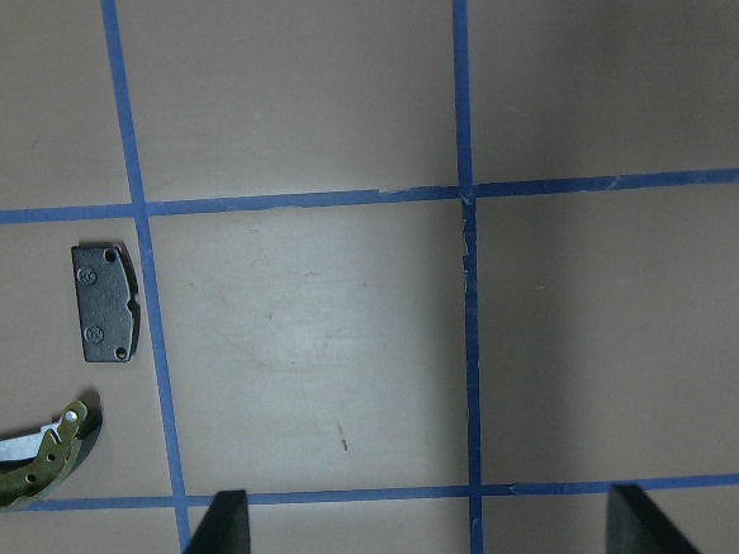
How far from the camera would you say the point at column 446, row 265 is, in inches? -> Somewhere near 17 in.
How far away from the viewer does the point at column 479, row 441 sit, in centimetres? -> The depth is 46 cm.
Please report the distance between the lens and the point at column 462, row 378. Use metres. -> I'd estimate 0.45 m.
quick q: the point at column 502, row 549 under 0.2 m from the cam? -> no
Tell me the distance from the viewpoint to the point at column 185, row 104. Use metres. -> Around 0.42 m.
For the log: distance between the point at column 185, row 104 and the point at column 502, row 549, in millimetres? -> Around 426 mm.
